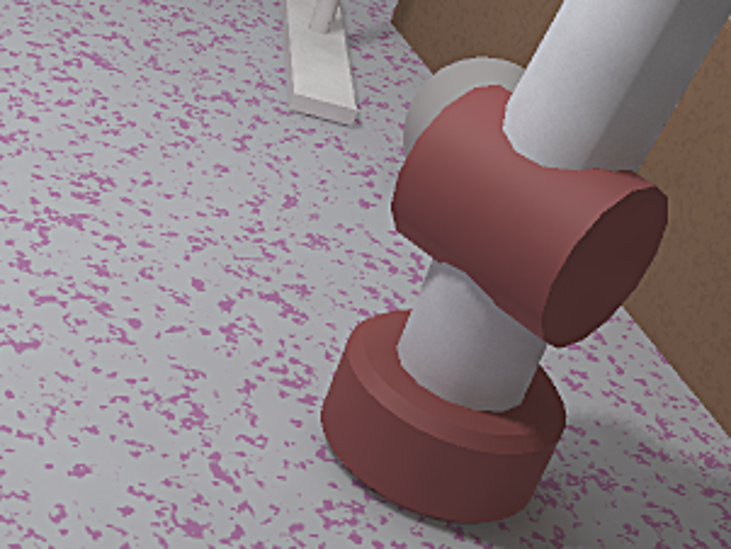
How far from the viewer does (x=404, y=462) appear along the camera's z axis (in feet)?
1.660

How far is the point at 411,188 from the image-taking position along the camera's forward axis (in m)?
0.494

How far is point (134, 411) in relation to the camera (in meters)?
0.513

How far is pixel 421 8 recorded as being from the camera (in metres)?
0.856
